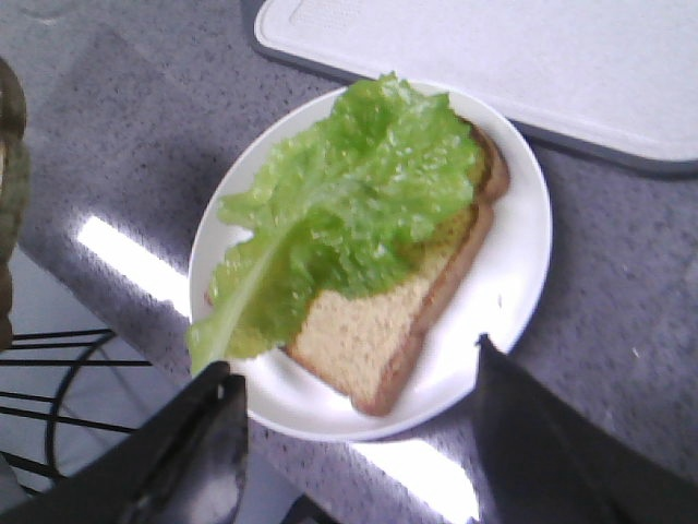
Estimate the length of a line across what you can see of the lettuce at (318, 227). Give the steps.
True size ≈ 14.8 cm
Edge pixels: (187, 331), (458, 118)
Apparent size = √((458 − 187)² + (331 − 118)²) = 345 px
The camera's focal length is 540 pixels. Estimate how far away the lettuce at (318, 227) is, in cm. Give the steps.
Depth = focal length × true size / apparent size = 540 × 14.8 / 345 = 23.2 cm
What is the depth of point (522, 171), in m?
0.234
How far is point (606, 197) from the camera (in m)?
0.232
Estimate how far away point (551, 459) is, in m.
0.075
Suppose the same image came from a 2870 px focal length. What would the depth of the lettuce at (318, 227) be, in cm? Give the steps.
Depth = focal length × true size / apparent size = 2870 × 14.8 / 345 = 123.1 cm
